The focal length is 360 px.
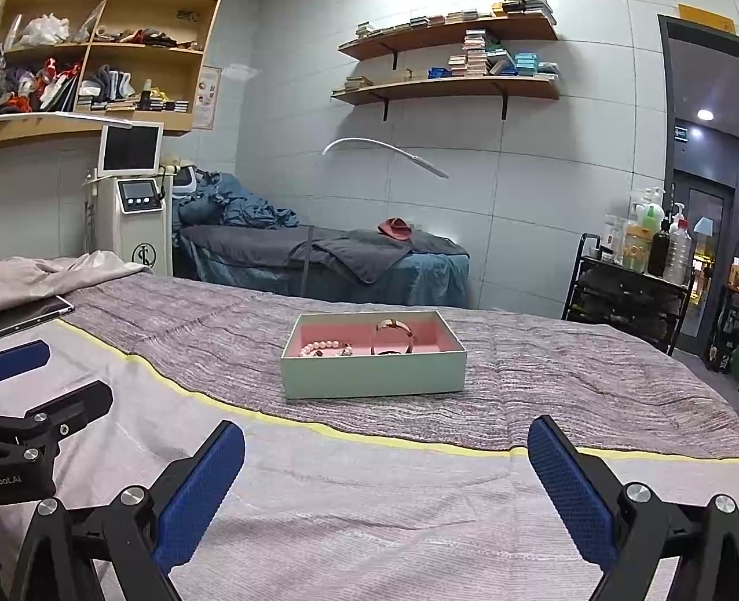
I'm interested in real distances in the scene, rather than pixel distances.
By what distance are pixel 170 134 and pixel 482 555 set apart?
222.5 cm

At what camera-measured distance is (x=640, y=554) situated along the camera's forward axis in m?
0.040

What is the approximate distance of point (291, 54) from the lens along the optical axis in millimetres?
2215

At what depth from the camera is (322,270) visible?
114.7 centimetres

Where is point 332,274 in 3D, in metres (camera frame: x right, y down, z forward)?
(-0.120, -0.082, 1.140)

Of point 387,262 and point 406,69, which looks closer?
point 387,262

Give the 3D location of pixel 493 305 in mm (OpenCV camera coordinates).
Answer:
(568, 18, 1560)

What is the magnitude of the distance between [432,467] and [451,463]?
16 millimetres

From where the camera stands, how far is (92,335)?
1.467 feet

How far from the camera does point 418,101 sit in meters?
1.631

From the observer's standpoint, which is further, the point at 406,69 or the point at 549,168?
the point at 406,69

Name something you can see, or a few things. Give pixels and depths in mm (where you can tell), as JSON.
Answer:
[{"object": "bangle", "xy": [395, 335]}, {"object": "pink bead bracelet", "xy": [318, 346]}, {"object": "mint-green jewelry box", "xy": [373, 374], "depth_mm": 367}, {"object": "grey striped blanket", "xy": [562, 387], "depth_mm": 369}]

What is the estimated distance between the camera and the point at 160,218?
1.463m

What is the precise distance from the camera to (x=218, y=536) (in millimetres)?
176

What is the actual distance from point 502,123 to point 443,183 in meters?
0.417

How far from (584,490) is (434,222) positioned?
1.700m

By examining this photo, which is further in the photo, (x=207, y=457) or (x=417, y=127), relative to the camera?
(x=417, y=127)

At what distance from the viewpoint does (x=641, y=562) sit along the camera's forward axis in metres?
0.038
